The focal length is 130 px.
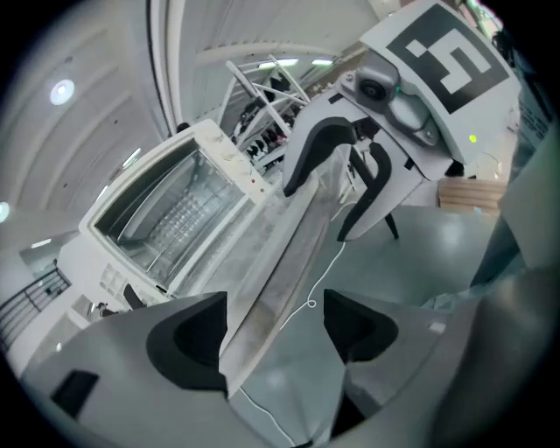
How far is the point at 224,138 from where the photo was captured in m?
0.316

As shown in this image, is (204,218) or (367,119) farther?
(204,218)

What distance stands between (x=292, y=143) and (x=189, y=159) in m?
0.316

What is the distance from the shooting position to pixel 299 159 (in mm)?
127

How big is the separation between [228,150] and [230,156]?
0.019m

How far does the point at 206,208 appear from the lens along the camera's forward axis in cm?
50.4

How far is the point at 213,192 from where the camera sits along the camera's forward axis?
467 mm

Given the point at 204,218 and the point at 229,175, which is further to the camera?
the point at 204,218

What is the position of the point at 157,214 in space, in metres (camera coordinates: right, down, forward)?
(-0.389, -0.033, 0.335)

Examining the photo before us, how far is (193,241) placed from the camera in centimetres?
45.8

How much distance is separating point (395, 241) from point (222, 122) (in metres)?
2.328

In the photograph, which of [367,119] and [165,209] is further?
[165,209]

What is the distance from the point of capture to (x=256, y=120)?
1.088 m

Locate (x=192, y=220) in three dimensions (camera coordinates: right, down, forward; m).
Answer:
(-0.341, -0.020, 0.468)

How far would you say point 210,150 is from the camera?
298 millimetres

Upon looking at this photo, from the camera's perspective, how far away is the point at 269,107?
0.905 metres

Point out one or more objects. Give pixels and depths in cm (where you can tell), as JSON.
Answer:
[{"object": "toaster oven", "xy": [166, 219], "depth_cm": 40.7}, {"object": "worktop", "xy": [283, 255]}]

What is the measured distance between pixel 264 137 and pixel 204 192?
2101mm
